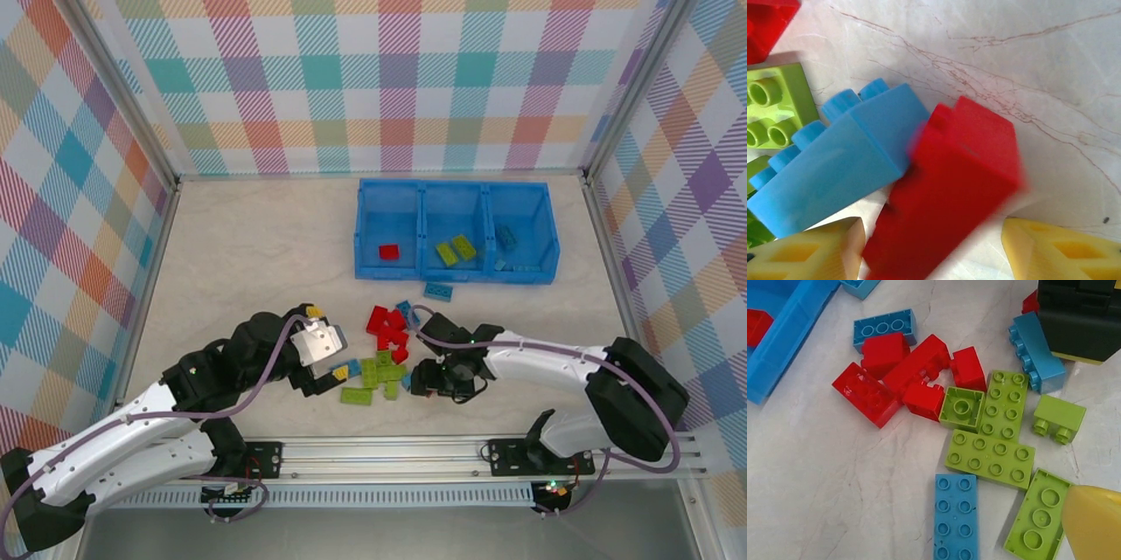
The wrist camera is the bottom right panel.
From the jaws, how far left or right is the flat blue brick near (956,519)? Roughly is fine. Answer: 5 centimeters right
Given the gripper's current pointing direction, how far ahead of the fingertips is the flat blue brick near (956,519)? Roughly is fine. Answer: 11 centimeters
